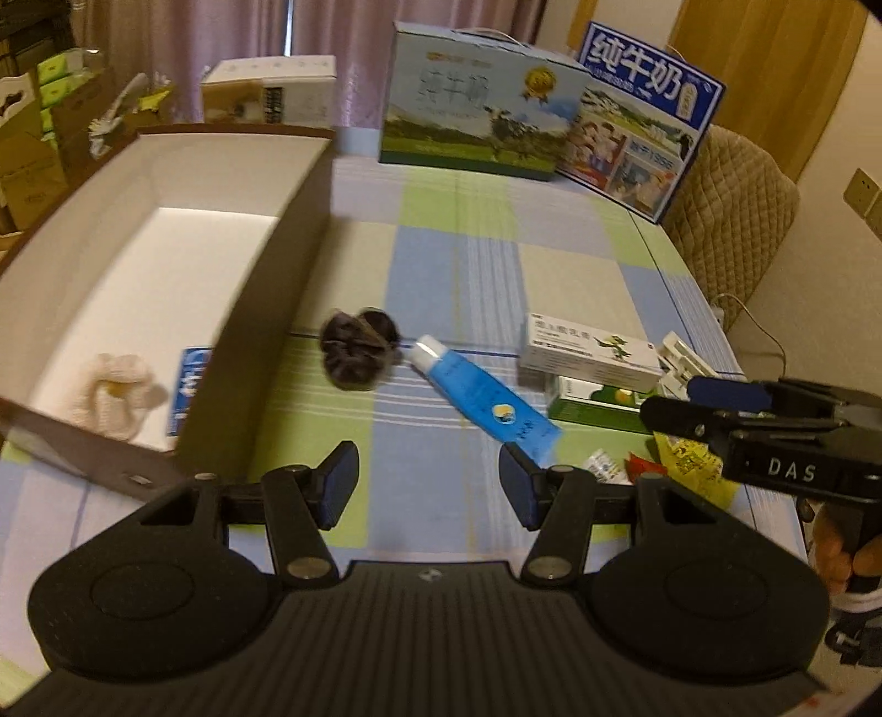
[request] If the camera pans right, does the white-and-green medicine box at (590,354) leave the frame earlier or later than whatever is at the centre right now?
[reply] later
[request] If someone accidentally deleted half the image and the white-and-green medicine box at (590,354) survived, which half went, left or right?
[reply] left
